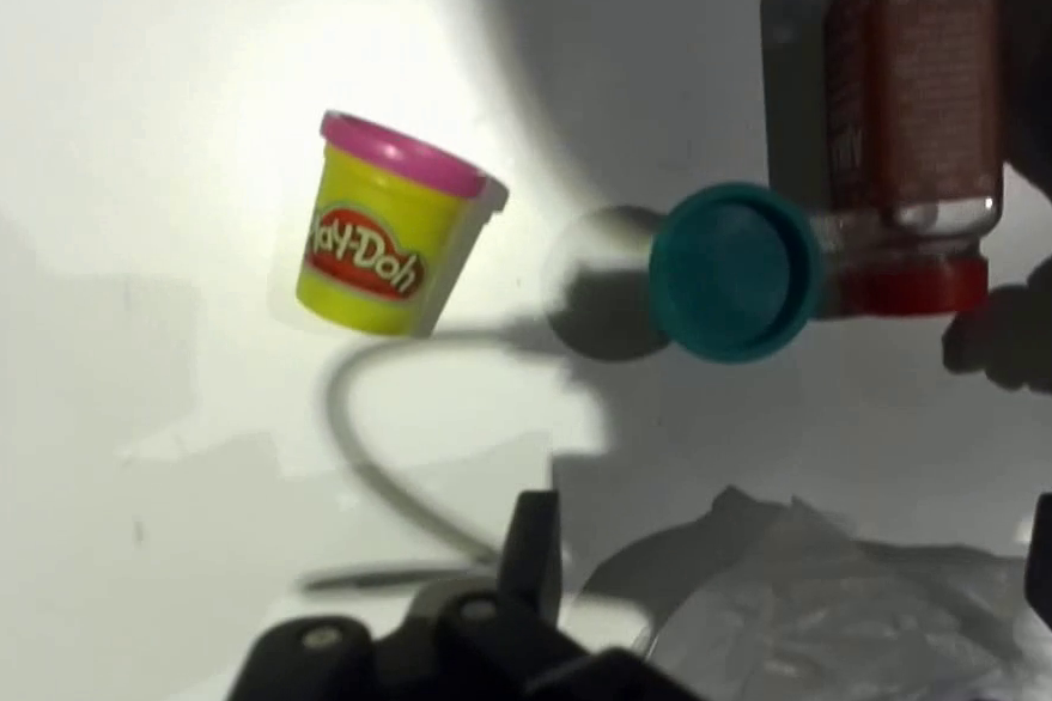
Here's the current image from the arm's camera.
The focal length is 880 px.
For the teal-lidded tub seen at (735,270), the width is 5 cm.
The depth of the pink-lidded yellow tub seen at (379,235) is 25 cm.
In the real scene, the teal-lidded tub seen at (735,270) and the plastic bag seen at (822,611) are separated by 12 cm, point to point.
